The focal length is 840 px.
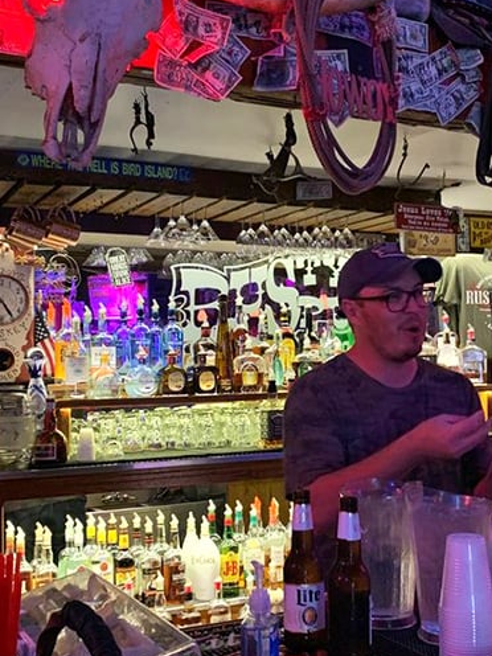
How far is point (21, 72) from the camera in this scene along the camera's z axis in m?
3.43

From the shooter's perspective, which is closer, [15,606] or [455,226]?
[15,606]

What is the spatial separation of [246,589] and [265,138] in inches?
94.0

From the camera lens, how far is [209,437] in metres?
4.66

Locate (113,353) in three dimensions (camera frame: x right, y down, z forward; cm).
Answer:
(-77, 15, 495)

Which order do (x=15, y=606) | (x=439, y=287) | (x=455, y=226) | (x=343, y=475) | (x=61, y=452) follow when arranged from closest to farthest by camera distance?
(x=15, y=606) < (x=343, y=475) < (x=61, y=452) < (x=455, y=226) < (x=439, y=287)

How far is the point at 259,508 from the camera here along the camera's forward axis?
456 centimetres

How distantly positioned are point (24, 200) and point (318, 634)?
149 inches

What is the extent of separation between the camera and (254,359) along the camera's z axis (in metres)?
4.99

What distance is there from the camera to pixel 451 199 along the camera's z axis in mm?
6222

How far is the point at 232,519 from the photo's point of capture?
4.48 m

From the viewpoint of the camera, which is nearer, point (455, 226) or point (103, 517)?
point (103, 517)

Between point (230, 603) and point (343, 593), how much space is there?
281cm

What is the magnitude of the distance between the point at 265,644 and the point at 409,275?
4.58 feet

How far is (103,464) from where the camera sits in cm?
416

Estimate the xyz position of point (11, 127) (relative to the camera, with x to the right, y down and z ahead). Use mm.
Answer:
(-1155, -989, 4217)

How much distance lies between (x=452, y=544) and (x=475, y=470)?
113 centimetres

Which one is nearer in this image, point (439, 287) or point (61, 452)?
point (61, 452)

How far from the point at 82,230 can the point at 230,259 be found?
2.96ft

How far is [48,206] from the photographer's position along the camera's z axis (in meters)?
4.99

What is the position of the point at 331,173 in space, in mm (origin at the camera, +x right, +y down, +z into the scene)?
(270, -486, 2638)

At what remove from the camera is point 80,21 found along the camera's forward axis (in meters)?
2.24

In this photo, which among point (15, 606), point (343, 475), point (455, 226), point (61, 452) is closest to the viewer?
point (15, 606)
